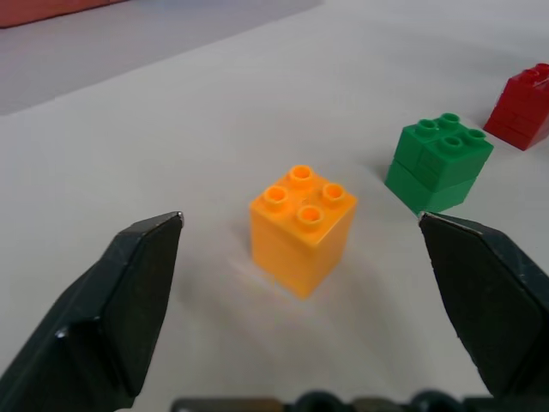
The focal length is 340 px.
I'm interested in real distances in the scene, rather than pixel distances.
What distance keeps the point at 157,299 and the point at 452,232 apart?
0.074 meters

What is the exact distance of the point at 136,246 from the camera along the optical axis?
0.072 m

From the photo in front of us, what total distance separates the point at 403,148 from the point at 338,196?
6.0cm

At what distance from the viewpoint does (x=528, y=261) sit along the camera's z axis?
6.7 centimetres

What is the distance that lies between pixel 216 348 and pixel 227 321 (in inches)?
0.45

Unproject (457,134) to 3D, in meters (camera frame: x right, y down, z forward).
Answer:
(0.089, -0.036, 0.163)

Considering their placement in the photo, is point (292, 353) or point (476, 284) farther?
point (292, 353)

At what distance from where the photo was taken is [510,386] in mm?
65

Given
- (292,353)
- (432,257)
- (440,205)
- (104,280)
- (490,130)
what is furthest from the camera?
(490,130)

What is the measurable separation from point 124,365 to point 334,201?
0.276ft

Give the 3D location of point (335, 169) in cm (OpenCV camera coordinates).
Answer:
(3.6, -2.2, 19.7)

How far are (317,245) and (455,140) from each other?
92 mm

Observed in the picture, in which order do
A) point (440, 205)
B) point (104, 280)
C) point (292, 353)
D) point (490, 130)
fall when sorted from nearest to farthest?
point (104, 280)
point (292, 353)
point (440, 205)
point (490, 130)

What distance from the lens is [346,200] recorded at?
0.420 feet

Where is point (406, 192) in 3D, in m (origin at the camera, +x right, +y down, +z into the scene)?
(0.069, -0.008, 0.175)

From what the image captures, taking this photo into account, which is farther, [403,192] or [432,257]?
[403,192]

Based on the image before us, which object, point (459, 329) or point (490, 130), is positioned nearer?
point (459, 329)

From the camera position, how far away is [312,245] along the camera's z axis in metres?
0.115

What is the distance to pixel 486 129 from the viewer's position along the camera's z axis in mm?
230

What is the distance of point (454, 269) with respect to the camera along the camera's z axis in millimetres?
84

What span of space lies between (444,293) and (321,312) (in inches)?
2.28

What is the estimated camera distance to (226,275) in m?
0.146

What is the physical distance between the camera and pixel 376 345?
12.5 centimetres
